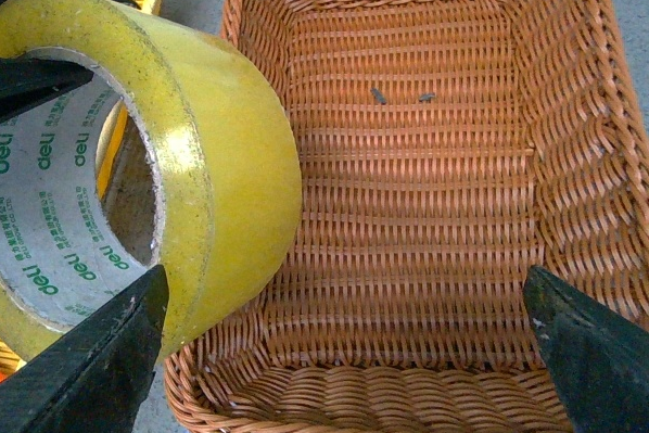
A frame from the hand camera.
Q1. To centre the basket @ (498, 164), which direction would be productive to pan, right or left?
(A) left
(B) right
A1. (B) right

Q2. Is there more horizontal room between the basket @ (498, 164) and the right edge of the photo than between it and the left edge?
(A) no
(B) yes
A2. (A) no

